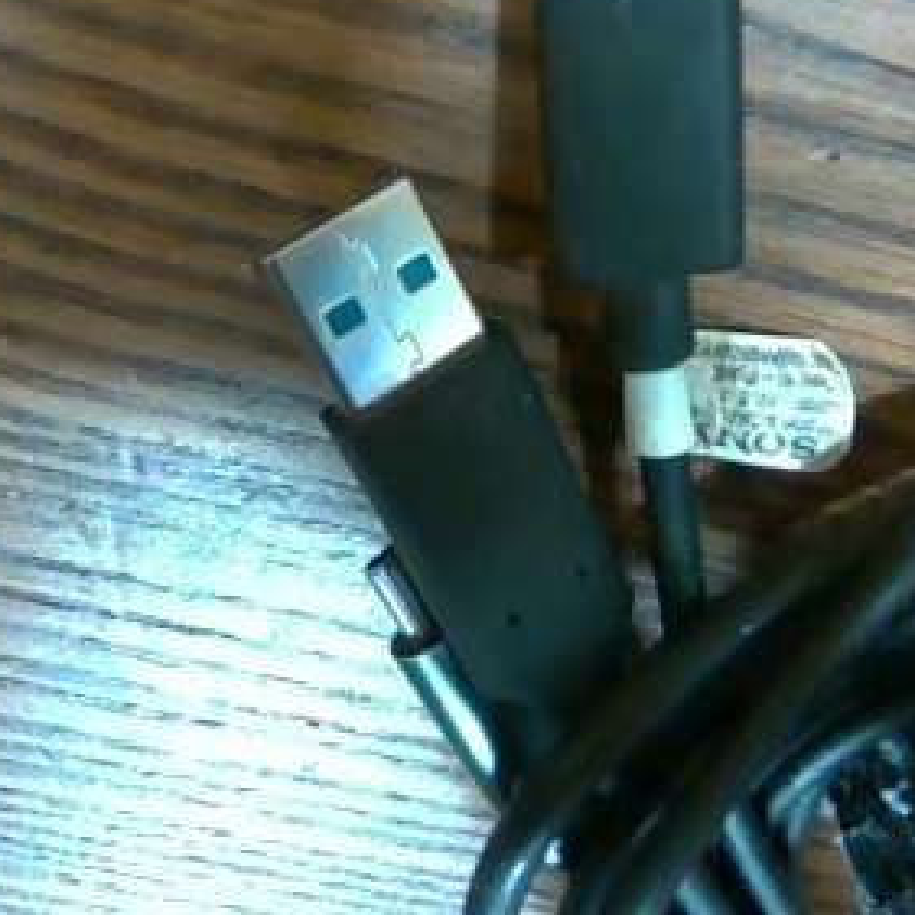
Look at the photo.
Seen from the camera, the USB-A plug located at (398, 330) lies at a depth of 7.6 centimetres.
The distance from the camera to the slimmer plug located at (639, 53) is 6.9 centimetres.
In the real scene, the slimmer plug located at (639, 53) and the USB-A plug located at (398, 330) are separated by 2.5 centimetres, point to point.
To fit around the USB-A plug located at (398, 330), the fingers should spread 1.2 centimetres.
